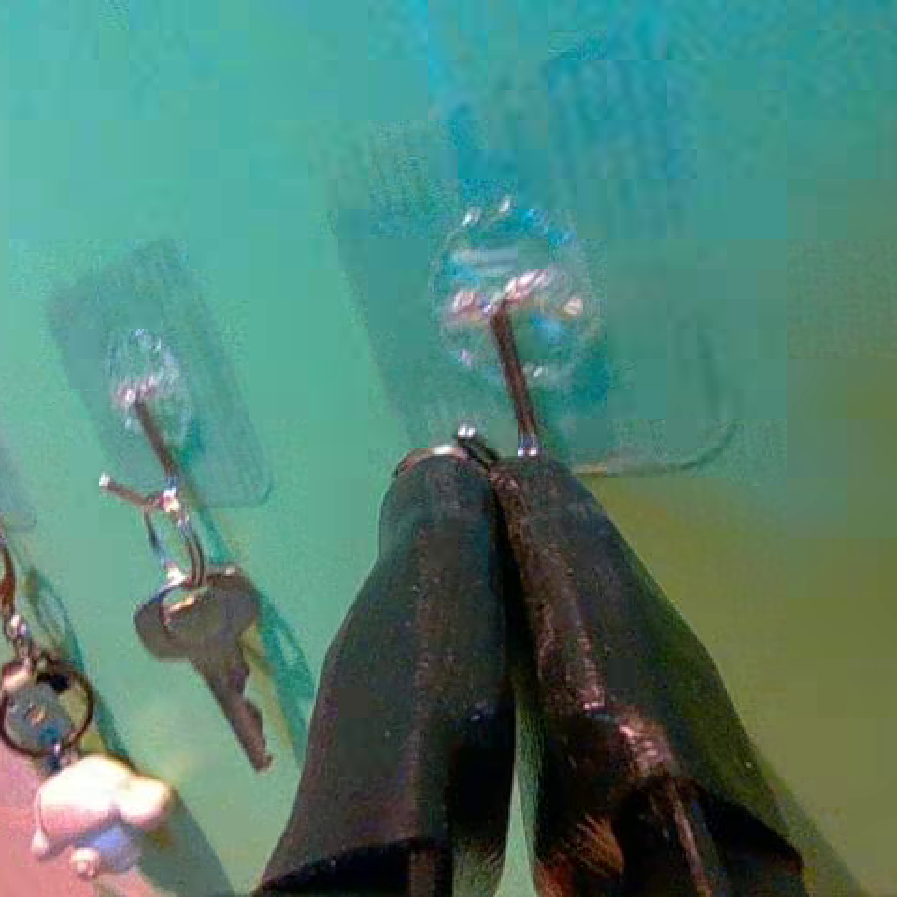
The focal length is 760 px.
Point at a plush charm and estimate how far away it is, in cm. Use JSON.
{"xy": [94, 808], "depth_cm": 23.2}
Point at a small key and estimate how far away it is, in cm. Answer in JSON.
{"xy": [197, 625], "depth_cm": 17.0}
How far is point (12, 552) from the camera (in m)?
0.233
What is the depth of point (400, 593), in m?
0.070
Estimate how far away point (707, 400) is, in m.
0.101
